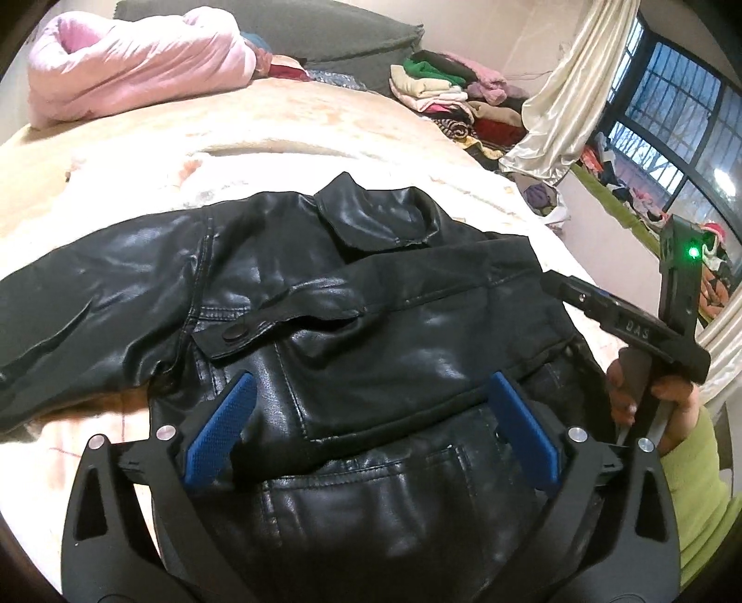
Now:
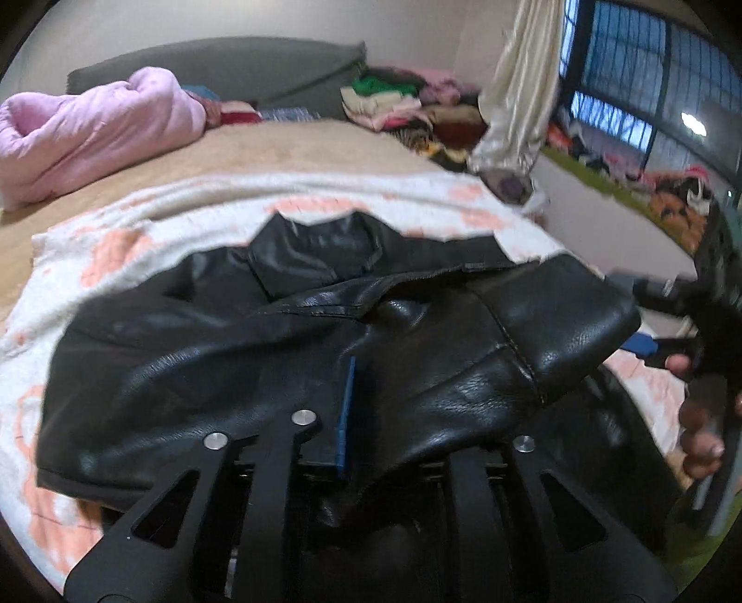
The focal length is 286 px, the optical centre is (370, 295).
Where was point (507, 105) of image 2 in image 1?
[549, 117]
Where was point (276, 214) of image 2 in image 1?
[345, 174]
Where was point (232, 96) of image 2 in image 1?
[282, 50]
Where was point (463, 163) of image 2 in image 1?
[495, 161]
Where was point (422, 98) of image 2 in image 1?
[469, 91]
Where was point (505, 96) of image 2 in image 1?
[549, 108]
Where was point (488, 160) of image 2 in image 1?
[520, 164]
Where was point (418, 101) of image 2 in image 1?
[465, 93]
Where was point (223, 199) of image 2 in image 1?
[280, 148]
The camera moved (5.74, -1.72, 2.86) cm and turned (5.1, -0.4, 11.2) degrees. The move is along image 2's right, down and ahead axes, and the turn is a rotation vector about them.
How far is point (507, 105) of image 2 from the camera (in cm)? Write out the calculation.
Same point in image 1: (549, 117)
Lens distortion: too large to triangulate
Depth ~ 146.3 cm
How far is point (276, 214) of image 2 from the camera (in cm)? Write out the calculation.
Same point in image 1: (345, 174)
Lens distortion: too large to triangulate
Depth ~ 32.7 cm
